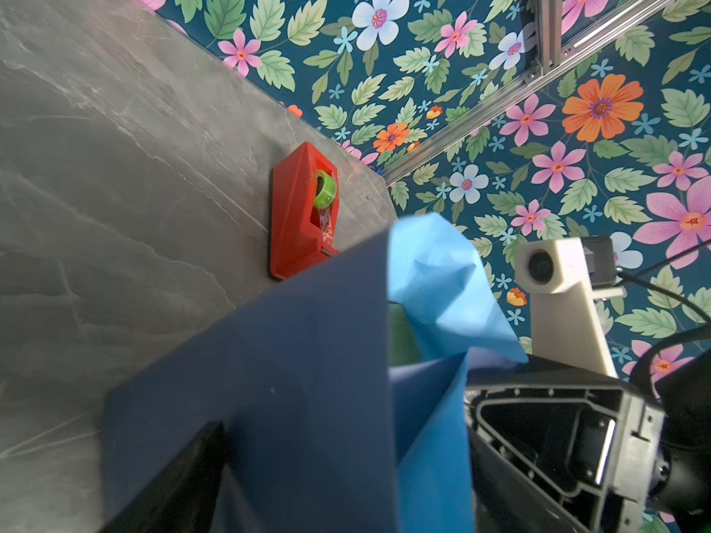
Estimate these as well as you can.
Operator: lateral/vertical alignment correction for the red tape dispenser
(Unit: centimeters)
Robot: Left: 3.4 centimeters; up: 1.1 centimeters.
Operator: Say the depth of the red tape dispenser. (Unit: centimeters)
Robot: 32.7 centimeters.
